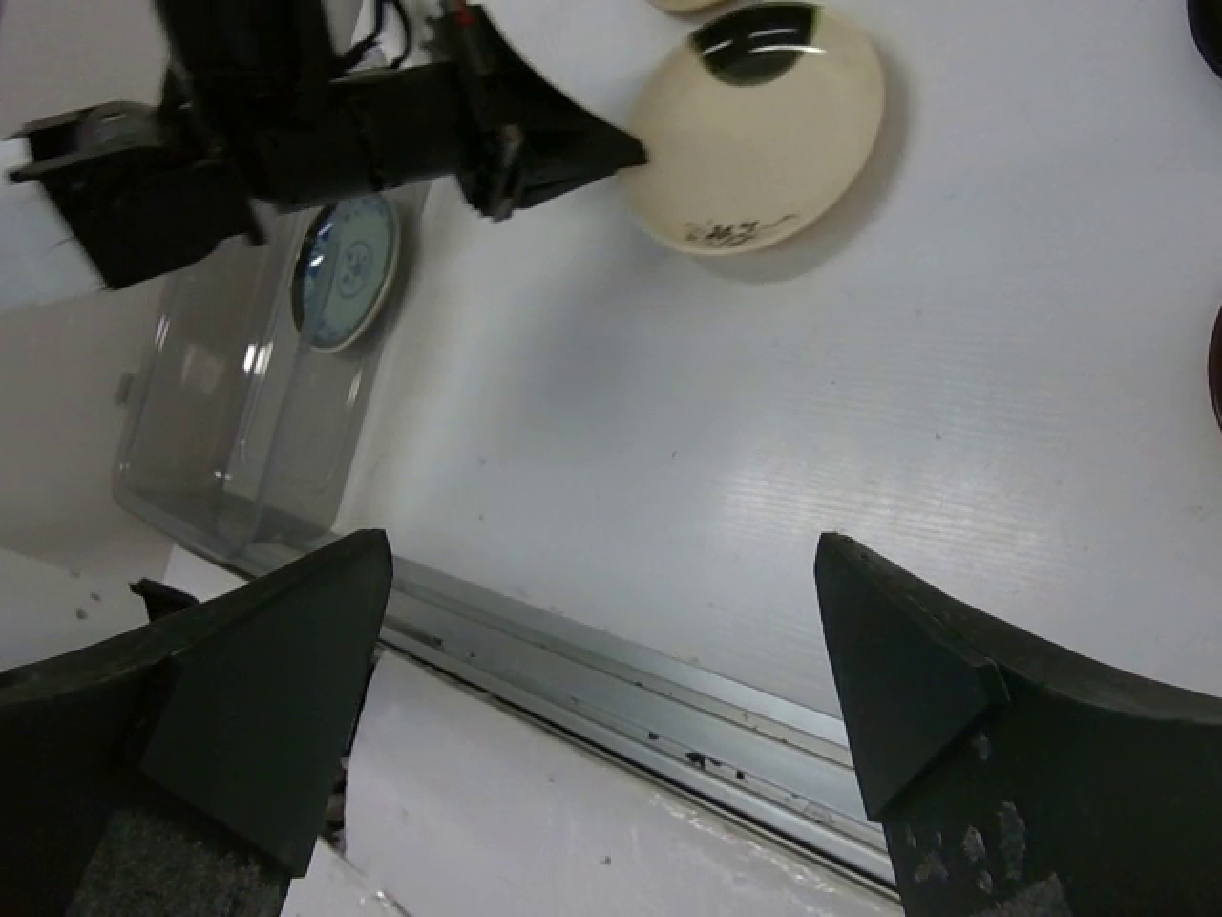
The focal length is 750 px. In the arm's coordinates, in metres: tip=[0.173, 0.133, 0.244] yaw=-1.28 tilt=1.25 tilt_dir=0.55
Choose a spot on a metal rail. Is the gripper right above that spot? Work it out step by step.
Metal rail: at (631, 669)
Going straight down, the gripper lands at: (950, 618)
Gap right in the picture ≈ -0.178 m
Gap up in the picture ≈ -0.021 m
Picture right, in the arm's axes = (cos(yaw), sin(yaw)) = (cos(-1.28), sin(-1.28)) = (0.287, -0.958)
Picture up, in the arm's axes = (-sin(yaw), cos(yaw)) = (0.958, 0.287)
Move = gap right × picture right + gap up × picture up = -0.178 × (0.287, -0.958) + (-0.021) × (0.958, 0.287) = (-0.071, 0.164) m
Goal = tip + move = (0.173, 0.133) + (-0.071, 0.164) = (0.102, 0.297) m
Length of the move = √((-0.071)² + 0.164²) = 0.179 m
Lined up (within 0.02 m)? 0.179 ≥ 0.02, so no
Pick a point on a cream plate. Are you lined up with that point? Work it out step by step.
Cream plate: at (764, 134)
Going straight down, the gripper lands at: (950, 618)
Gap right in the picture ≈ -0.069 m
Gap up in the picture ≈ 0.278 m
Picture right, in the arm's axes = (cos(yaw), sin(yaw)) = (cos(-1.28), sin(-1.28)) = (0.287, -0.958)
Picture up, in the arm's axes = (-sin(yaw), cos(yaw)) = (0.958, 0.287)
Move = gap right × picture right + gap up × picture up = -0.069 × (0.287, -0.958) + 0.278 × (0.958, 0.287) = (0.247, 0.146) m
Goal = tip + move = (0.173, 0.133) + (0.247, 0.146) = (0.420, 0.279) m
Length of the move = √(0.247² + 0.146²) = 0.287 m
Lined up (within 0.02 m)? 0.287 ≥ 0.02, so no
